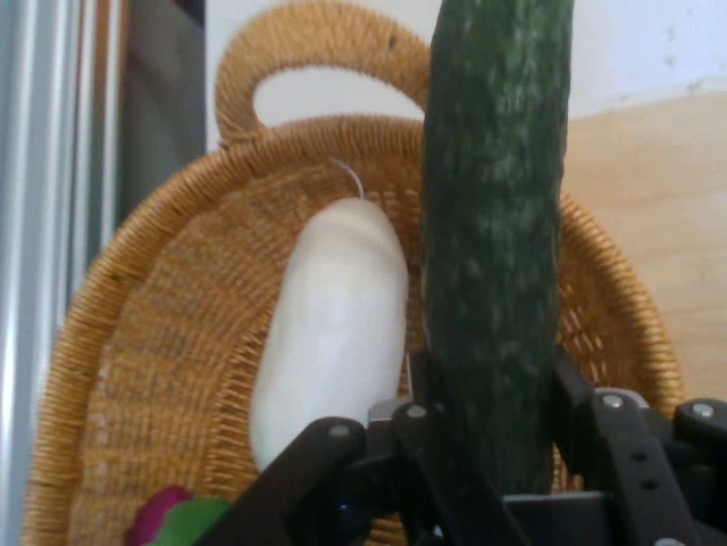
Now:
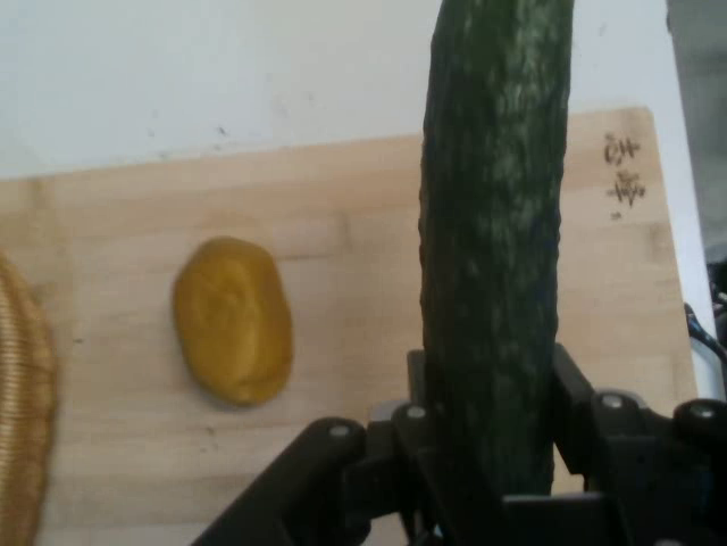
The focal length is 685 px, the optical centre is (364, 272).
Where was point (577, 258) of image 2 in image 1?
out of view
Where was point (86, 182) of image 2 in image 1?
[614, 127]
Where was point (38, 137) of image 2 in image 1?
hidden
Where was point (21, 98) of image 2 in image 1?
hidden
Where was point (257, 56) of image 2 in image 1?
out of view
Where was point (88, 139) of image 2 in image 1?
[596, 74]
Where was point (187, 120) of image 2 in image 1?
out of view
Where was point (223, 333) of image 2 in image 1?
out of view
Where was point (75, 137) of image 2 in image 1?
[579, 72]
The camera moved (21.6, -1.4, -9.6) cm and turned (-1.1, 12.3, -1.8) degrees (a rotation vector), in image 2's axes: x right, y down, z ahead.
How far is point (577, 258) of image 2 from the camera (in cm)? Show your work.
In image 1: out of view, so can't triangulate
Estimated depth ≈ 37.9 cm
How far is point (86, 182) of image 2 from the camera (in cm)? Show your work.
In image 1: (614, 127)
Lens distortion: small
Without the rotation = (614, 127) rotated by (1.1, -12.3, 1.8) degrees = (462, 127)
Parallax in x = 462 − 86 = 376 px
Pixels from centre = 462 − 364 = 98 px
Depth = (focal length × move right − pixels from centre × move ahead) / parallax = (685 × 21.6 − 98 × (-9.6)) / 376 = (14796 − (-940.8)) / 376 = 15736.8 / 376 = 41.9 cm
